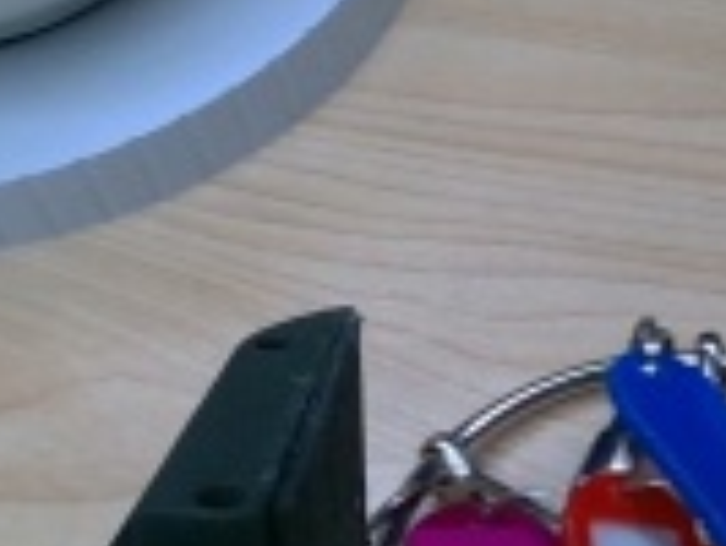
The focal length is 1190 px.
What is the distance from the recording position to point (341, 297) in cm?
20.8

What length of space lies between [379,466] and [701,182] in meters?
0.078

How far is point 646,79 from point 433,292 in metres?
0.063

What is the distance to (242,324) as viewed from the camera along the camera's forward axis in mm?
208

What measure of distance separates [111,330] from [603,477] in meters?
0.096

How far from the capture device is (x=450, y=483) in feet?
0.558

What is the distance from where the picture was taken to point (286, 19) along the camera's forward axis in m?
0.237

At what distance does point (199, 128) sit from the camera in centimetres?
22.7

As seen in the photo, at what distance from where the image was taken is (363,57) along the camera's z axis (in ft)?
0.808

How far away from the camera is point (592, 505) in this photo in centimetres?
15.3

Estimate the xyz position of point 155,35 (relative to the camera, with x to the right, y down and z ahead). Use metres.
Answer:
(-0.039, -0.046, 0.242)

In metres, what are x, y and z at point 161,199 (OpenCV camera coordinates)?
(-0.037, -0.013, 0.232)

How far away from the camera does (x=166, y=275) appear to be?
0.219 meters

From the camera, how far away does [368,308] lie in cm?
20.5

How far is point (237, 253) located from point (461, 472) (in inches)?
2.71

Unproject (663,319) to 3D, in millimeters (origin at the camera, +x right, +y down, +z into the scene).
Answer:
(49, 8, 190)
